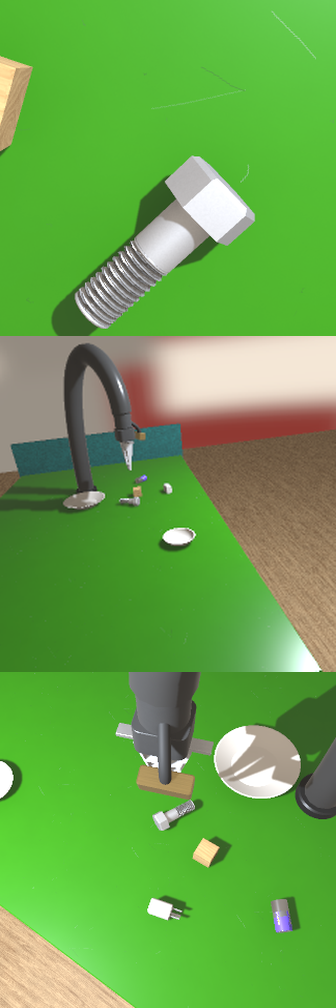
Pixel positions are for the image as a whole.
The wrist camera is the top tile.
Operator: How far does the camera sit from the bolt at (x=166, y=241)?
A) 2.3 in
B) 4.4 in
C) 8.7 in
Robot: C) 8.7 in
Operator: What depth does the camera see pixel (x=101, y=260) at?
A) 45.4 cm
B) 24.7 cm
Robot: B) 24.7 cm
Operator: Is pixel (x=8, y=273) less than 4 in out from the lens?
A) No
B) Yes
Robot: A) No
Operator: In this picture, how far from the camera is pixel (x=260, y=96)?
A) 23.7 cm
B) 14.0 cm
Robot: A) 23.7 cm
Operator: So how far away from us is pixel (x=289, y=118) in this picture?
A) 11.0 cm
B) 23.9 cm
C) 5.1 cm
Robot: B) 23.9 cm
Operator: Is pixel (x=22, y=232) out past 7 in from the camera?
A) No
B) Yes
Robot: B) Yes
